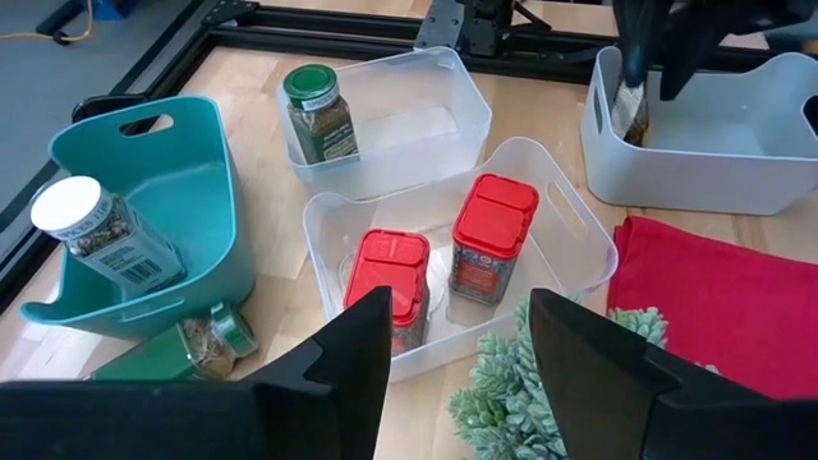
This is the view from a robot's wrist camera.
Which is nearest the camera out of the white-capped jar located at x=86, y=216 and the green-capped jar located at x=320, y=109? The white-capped jar.
